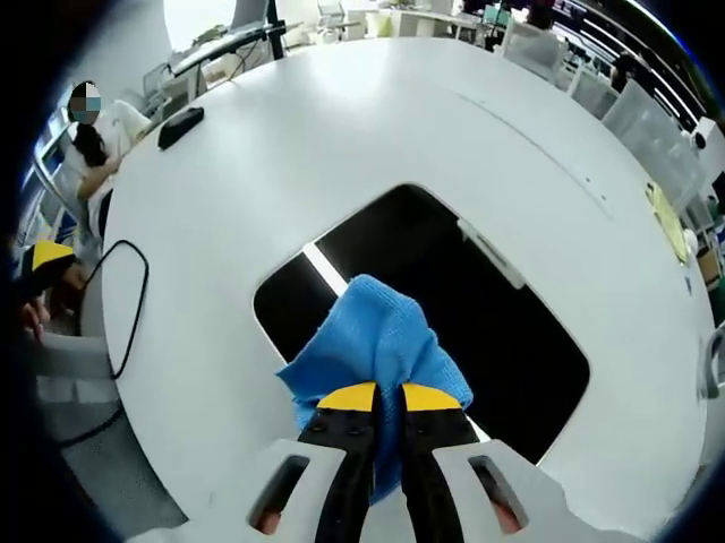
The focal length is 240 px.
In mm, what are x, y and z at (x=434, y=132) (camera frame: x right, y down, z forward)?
(64, -159, 226)

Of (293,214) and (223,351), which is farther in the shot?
(293,214)

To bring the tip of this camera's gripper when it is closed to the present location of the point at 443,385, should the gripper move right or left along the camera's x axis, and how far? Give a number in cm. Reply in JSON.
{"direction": "right", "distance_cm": 2.2}

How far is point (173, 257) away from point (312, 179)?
0.489ft

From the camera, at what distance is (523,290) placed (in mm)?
151

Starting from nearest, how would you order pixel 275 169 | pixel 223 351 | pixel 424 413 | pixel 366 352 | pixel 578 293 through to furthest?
pixel 424 413, pixel 366 352, pixel 223 351, pixel 578 293, pixel 275 169

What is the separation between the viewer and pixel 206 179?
19.7 cm

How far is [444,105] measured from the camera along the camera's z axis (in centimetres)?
25.9

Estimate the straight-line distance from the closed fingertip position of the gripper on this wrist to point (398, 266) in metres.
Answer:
0.07

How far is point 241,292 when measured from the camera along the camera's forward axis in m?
0.15

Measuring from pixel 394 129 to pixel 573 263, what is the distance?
229 millimetres

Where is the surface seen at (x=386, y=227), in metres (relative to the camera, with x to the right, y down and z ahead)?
(0.007, -0.034, 0.167)

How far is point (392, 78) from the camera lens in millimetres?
296

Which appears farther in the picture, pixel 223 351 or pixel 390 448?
pixel 223 351

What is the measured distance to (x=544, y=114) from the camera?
0.975 ft

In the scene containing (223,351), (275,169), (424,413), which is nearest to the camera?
(424,413)

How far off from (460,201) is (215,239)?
0.685ft

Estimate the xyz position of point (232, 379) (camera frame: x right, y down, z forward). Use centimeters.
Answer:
(-9.5, 6.9, 12.7)

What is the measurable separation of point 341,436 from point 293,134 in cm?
27.5

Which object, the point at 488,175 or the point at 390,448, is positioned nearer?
the point at 390,448

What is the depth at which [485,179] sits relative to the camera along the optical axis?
20.0 cm

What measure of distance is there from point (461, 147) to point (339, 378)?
24.3 centimetres

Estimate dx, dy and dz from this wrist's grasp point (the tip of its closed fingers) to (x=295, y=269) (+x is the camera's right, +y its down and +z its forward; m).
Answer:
(-0.066, -0.059, 0.026)

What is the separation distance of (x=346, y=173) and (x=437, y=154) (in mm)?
94

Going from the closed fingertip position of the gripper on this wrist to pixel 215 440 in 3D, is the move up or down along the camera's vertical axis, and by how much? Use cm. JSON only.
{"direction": "down", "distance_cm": 5.9}

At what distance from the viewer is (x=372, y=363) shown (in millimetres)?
110

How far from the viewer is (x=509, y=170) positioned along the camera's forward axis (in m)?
0.21
